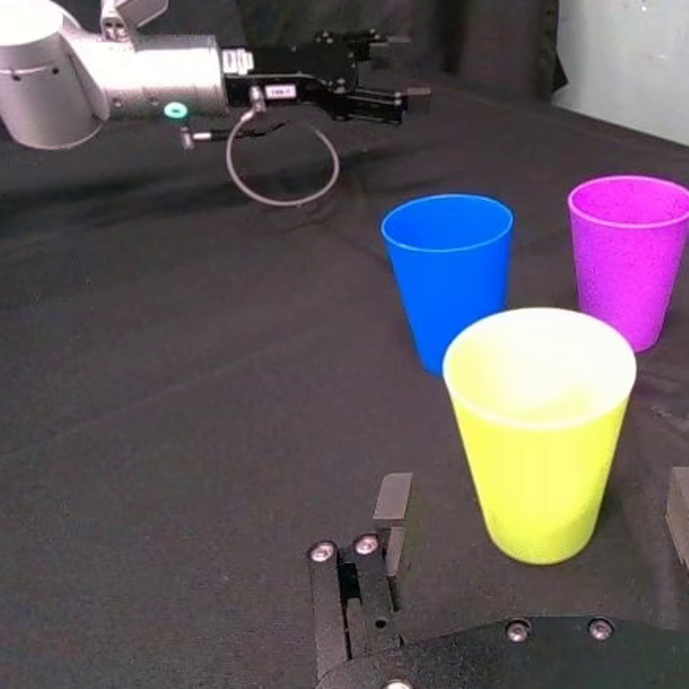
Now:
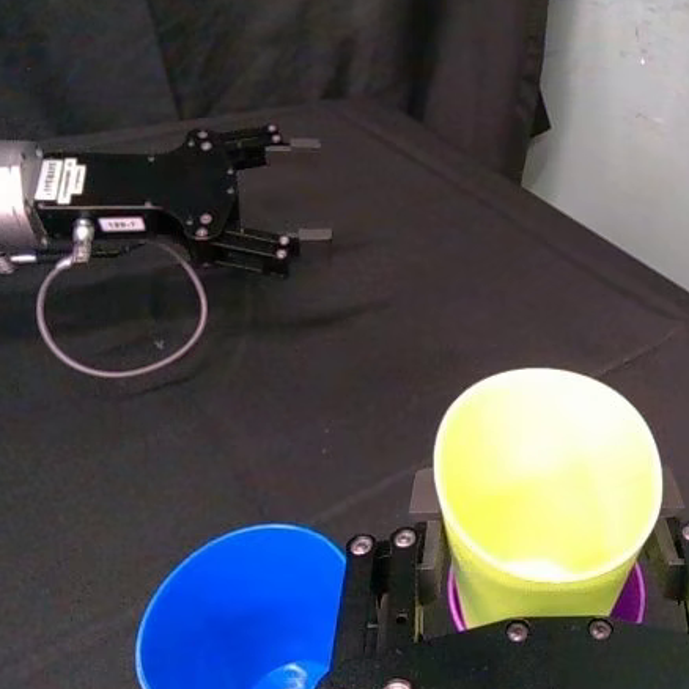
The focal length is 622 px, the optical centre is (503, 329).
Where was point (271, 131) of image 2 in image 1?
[372, 32]
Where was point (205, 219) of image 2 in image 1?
[341, 81]
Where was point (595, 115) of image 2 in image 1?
[606, 65]
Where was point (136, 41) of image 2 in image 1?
[225, 24]
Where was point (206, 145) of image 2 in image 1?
[330, 40]
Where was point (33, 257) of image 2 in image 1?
[209, 134]
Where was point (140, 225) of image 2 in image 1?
[293, 93]
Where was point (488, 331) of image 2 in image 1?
[547, 180]
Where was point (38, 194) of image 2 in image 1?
[225, 69]
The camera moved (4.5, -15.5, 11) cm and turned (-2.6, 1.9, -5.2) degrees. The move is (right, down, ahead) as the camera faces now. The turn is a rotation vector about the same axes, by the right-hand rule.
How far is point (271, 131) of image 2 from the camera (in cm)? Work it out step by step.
In image 1: (372, 32)
Lens distortion: small
With the camera's turn undone = (372, 32) rotated by (2.6, -1.9, 5.2) degrees = (377, -18)
Shift in y = -18 − 131 = -149 px
Pixels from centre = -18 − 329 = -347 px
Depth = (focal length × move down − pixels from centre × move ahead) / shift = (622 × (-15.5) − (-347) × 11) / (-149) = (-9641 − (-3817)) / (-149) = -5824 / (-149) = 39.1 cm
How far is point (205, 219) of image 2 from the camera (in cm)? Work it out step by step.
In image 1: (341, 81)
Lens distortion: small
With the camera's turn undone = (341, 81) rotated by (2.6, -1.9, 5.2) degrees = (341, 30)
Shift in y = 30 − 219 = -189 px
Pixels from centre = 30 − 329 = -299 px
Depth = (focal length × move down − pixels from centre × move ahead) / shift = (622 × (-15.5) − (-299) × 11) / (-189) = (-9641 − (-3289)) / (-189) = -6352 / (-189) = 33.6 cm
